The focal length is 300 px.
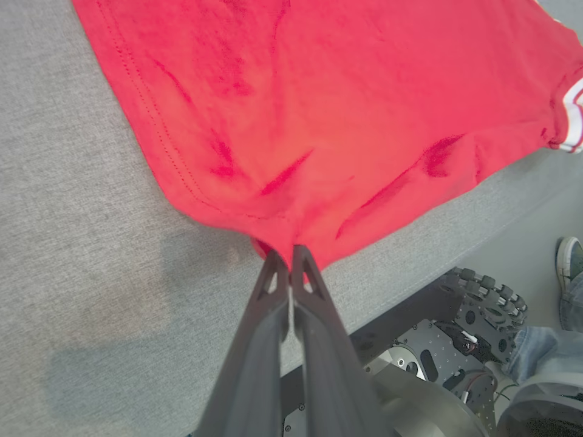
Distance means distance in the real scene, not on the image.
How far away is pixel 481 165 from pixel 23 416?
1.064 ft

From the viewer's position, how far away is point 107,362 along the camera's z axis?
0.161 meters

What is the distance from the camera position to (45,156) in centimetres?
14.9

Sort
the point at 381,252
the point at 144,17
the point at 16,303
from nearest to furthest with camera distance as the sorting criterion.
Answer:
the point at 16,303
the point at 144,17
the point at 381,252

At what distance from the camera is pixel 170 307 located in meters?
0.172

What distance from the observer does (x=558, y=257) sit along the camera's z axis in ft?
2.842

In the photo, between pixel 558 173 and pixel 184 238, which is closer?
pixel 184 238

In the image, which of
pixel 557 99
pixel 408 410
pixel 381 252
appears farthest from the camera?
pixel 408 410

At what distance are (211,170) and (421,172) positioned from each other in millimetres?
145

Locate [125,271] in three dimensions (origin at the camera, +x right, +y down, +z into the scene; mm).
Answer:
(-89, 29, 162)

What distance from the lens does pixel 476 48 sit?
0.250 meters

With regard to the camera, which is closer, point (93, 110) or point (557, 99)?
point (93, 110)

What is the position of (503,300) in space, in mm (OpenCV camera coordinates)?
(361, 140, 505)

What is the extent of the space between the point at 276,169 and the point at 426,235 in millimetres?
145

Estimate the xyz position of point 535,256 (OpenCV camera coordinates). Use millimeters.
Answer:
(684, 107, 824)

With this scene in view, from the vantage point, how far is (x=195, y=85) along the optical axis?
0.553 feet

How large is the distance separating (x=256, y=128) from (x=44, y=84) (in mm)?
111

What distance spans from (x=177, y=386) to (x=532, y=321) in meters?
0.997

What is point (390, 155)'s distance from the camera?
8.40 inches

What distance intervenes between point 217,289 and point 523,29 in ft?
1.183

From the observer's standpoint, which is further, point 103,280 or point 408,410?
point 408,410

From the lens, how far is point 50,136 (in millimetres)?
150

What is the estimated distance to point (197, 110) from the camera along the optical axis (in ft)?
0.551
